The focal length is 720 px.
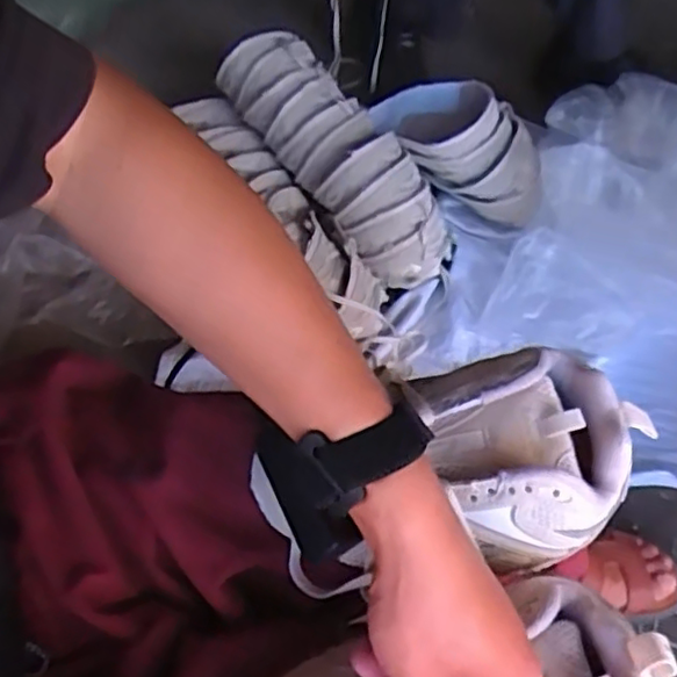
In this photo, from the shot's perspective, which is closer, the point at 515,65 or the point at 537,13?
the point at 537,13

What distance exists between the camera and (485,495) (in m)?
0.387

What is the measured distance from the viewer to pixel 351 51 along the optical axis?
1.189 m

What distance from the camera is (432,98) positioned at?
104.1 cm

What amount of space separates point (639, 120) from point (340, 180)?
427 millimetres

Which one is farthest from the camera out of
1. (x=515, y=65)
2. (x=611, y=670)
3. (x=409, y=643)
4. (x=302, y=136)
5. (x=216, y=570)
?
(x=515, y=65)

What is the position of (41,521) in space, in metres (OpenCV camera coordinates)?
(-0.170, 0.105, 0.419)

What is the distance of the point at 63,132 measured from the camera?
297 millimetres

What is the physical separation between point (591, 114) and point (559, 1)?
0.217 meters

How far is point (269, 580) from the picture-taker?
43.4 centimetres

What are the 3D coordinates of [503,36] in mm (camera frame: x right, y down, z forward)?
(267, -488, 1161)

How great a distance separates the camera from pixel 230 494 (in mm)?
422

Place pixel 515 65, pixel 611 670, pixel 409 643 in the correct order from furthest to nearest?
pixel 515 65 > pixel 611 670 > pixel 409 643

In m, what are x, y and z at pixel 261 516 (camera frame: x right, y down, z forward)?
(-0.044, 0.103, 0.420)

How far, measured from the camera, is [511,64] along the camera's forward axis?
3.923 ft

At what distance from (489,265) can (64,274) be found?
0.595 meters

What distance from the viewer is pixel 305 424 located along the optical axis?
1.032 feet

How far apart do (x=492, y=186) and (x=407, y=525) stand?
78.1 cm

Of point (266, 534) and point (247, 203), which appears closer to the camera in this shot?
point (247, 203)

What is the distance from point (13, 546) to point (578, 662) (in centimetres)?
31.1

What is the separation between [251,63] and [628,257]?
558 mm

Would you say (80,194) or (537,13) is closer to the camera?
(80,194)

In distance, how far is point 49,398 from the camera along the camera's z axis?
0.461 metres
